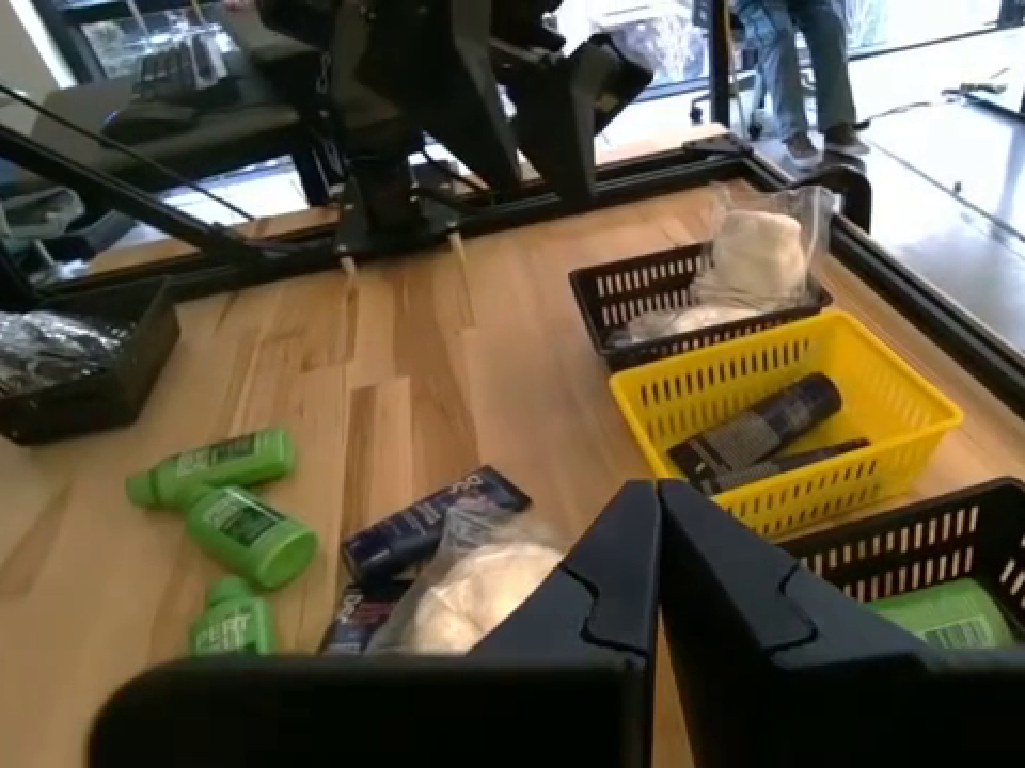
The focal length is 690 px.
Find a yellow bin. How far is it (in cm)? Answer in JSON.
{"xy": [682, 393], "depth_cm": 41.2}
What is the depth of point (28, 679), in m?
0.348
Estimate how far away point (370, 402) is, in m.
0.503
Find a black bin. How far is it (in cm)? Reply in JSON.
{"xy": [95, 404], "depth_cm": 49.8}
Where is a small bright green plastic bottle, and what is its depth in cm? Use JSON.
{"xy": [246, 459], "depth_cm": 43.4}
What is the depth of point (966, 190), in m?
2.488
